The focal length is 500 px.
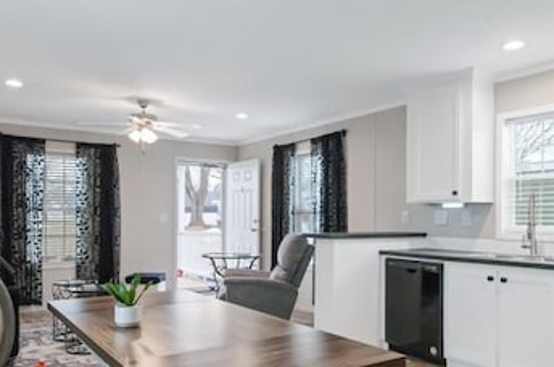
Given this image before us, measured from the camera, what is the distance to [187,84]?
15.7 ft

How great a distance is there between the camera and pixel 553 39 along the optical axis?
3541mm

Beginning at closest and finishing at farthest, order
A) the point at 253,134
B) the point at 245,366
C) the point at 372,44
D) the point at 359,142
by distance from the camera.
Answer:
the point at 245,366
the point at 372,44
the point at 359,142
the point at 253,134

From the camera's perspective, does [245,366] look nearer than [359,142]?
Yes

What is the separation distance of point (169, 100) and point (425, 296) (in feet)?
10.8

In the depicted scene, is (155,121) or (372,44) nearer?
(372,44)

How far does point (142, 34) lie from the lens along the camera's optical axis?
351 cm

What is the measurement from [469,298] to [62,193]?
5230 mm

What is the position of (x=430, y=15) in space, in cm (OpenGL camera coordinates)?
(96, 104, -320)

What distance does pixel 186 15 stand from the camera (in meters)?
3.20

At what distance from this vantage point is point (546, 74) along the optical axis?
4060 mm

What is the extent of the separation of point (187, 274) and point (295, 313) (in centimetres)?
377

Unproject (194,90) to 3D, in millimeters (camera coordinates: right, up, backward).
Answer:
(-823, 904, -5013)

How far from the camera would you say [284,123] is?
21.7ft

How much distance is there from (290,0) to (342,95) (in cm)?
228

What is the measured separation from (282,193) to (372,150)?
169 centimetres

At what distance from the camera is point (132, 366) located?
4.91ft

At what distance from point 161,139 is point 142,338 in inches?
226

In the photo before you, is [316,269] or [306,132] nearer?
[316,269]

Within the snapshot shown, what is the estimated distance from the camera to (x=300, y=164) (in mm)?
6755

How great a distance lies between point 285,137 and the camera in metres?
7.07

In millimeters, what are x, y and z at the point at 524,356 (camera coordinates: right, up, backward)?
(1729, -1215, -3394)

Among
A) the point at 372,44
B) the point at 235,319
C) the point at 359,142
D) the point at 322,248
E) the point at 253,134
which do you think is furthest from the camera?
the point at 253,134
